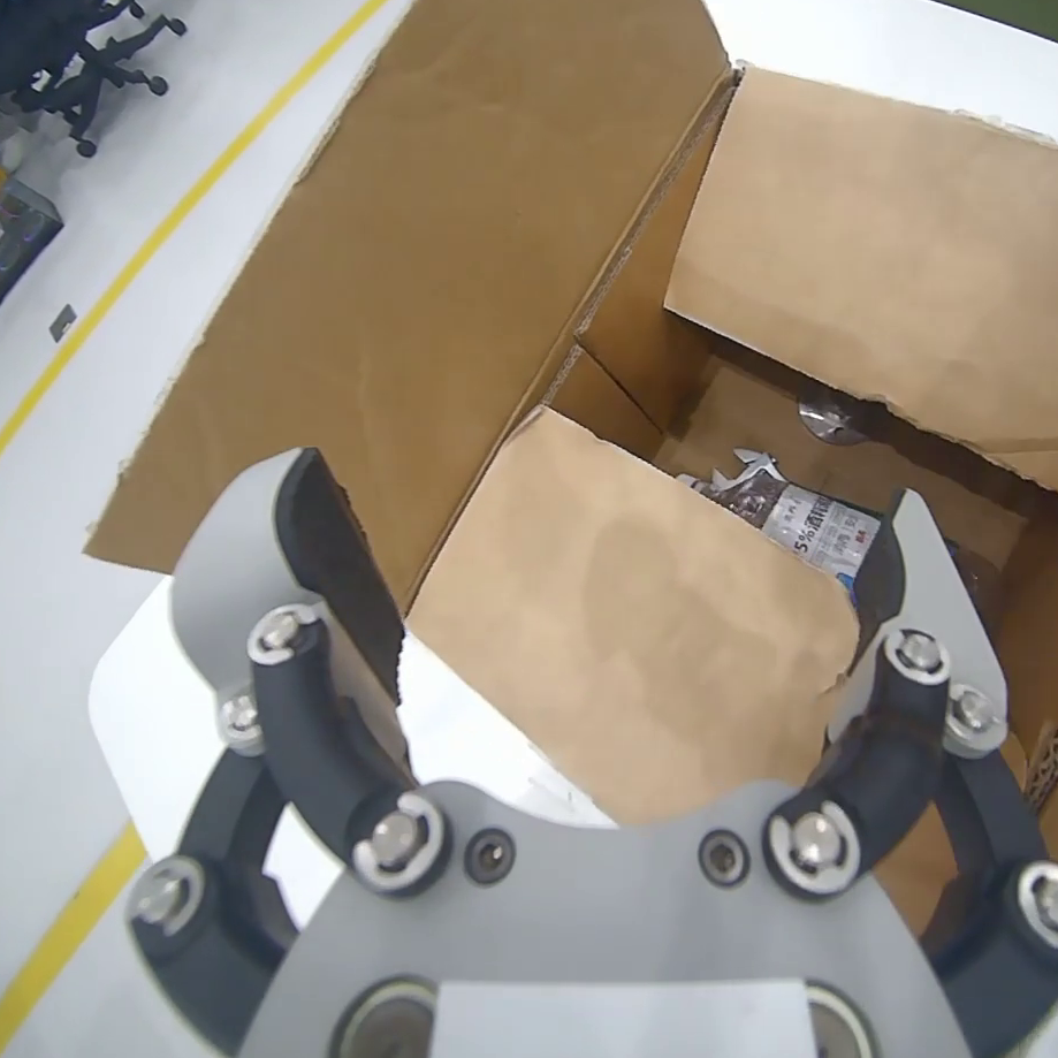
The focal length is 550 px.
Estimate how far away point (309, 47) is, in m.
1.796
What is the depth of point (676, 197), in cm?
27.8
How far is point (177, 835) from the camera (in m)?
0.429
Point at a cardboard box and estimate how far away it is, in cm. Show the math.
Pixel: (507, 398)
Edge pixels: (579, 784), (891, 102)
Size in pixels = sqrt((891 - 579)**2 + (784 - 102)**2) = 750 px
Real size ~ 32.8 cm
Distance from the camera = focal length * real size / size in pixels = 550 * 32.8 / 750 = 24.1 cm
